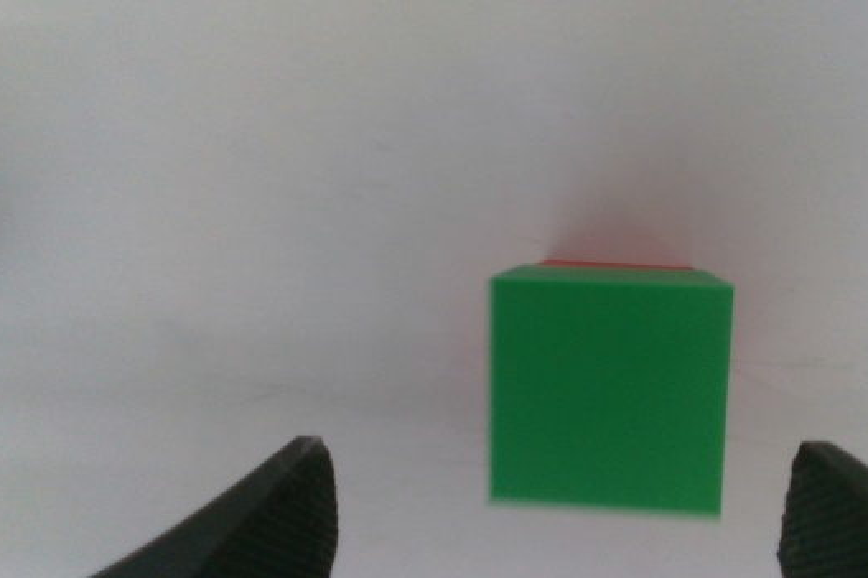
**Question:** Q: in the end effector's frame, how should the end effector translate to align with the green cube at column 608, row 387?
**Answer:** right: 1.2 cm, up: 0.7 cm

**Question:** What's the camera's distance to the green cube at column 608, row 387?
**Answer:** 14.2 cm

